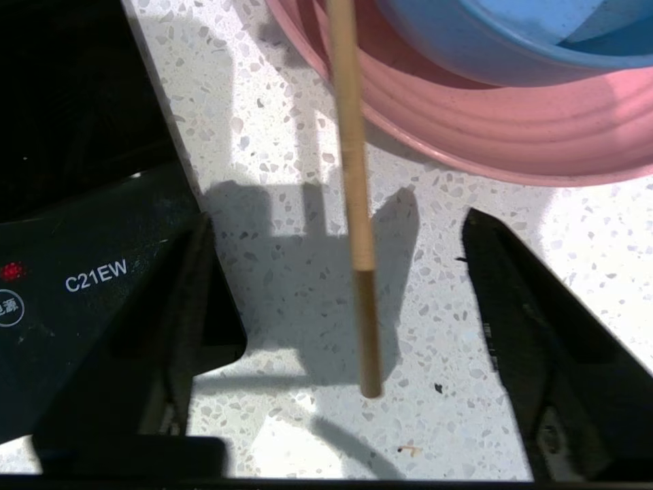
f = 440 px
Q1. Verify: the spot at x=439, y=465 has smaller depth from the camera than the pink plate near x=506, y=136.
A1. Nope

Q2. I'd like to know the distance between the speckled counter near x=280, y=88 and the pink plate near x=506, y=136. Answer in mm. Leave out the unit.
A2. 73

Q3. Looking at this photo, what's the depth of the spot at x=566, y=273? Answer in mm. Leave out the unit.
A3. 163

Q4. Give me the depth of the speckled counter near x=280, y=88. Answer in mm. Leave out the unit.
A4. 142

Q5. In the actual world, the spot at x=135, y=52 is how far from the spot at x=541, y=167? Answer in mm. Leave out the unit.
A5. 127

